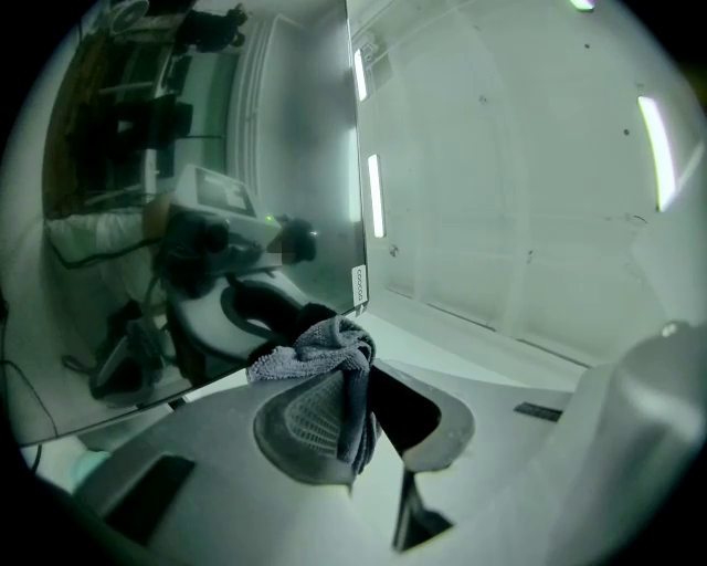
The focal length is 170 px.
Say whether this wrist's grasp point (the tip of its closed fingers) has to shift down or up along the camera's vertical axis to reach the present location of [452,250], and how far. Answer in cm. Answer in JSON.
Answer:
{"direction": "up", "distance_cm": 48.7}

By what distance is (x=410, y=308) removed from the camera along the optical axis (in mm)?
2767

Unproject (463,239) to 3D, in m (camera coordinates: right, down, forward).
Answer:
(1.466, -0.561, 2.022)

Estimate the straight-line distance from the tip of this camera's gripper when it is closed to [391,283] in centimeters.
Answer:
338.4

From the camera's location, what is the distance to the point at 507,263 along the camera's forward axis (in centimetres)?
158.4

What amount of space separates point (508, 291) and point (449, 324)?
0.937 metres

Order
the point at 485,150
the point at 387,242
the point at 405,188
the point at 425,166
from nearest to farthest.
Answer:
the point at 485,150 → the point at 425,166 → the point at 405,188 → the point at 387,242

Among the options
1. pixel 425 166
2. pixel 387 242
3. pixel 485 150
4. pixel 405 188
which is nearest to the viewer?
pixel 485 150

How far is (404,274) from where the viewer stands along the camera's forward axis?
3.053 meters

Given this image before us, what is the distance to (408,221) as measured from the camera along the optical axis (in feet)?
8.692

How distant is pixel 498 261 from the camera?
1689 mm

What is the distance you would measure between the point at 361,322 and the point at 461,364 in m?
1.254

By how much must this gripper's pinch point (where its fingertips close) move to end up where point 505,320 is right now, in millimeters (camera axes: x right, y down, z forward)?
(1784, 427, 1471)

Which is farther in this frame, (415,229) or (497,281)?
(415,229)

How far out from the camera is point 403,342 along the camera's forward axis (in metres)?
1.689

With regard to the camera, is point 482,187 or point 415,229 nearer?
point 482,187

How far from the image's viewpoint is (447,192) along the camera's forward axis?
6.533 feet

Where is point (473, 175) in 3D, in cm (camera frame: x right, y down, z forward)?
(146.3, -131.6, 162.5)

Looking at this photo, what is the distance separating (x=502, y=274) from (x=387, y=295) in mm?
2073

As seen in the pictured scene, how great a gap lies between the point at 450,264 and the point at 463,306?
67.3cm

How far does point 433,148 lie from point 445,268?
5.875 feet

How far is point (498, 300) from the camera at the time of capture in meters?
1.769

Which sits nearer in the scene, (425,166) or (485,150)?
(485,150)

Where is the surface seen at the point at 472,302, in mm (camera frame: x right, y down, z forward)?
(1681, 322, 2125)

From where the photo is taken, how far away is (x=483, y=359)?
149.4cm

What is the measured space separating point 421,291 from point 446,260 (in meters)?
0.660
